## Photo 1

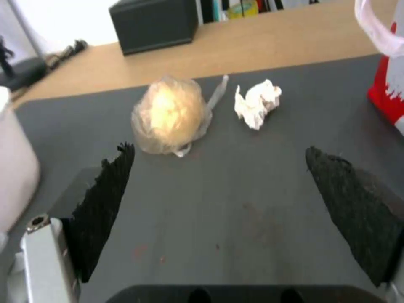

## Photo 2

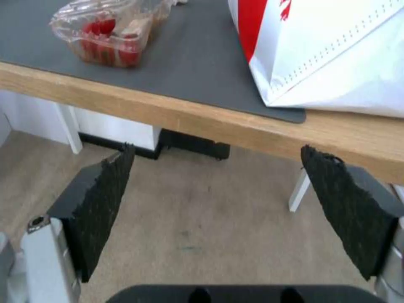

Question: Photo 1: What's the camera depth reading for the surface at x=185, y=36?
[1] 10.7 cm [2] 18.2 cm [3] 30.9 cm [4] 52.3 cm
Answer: [4] 52.3 cm

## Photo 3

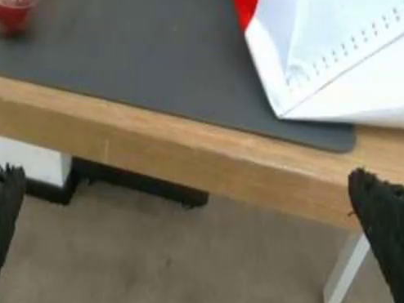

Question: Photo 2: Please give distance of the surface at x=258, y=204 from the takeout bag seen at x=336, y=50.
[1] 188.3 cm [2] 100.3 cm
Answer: [2] 100.3 cm

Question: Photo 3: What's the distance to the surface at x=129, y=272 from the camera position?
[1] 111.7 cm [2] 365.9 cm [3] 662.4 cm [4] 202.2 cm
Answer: [1] 111.7 cm

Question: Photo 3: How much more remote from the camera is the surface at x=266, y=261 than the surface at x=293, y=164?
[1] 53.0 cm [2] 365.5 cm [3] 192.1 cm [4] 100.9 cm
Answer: [4] 100.9 cm

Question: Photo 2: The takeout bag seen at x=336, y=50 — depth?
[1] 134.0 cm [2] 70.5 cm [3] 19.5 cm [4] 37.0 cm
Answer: [3] 19.5 cm

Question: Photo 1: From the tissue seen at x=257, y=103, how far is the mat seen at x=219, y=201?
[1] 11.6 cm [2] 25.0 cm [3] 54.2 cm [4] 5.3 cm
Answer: [1] 11.6 cm

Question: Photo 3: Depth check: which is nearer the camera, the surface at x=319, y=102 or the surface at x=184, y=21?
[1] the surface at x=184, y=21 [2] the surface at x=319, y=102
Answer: [2] the surface at x=319, y=102

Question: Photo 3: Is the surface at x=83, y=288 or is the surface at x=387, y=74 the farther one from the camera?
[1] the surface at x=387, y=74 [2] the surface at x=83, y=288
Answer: [2] the surface at x=83, y=288

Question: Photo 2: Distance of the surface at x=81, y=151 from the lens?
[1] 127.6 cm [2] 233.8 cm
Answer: [1] 127.6 cm

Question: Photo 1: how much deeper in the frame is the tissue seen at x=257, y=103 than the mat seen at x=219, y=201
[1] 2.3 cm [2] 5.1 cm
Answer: [2] 5.1 cm

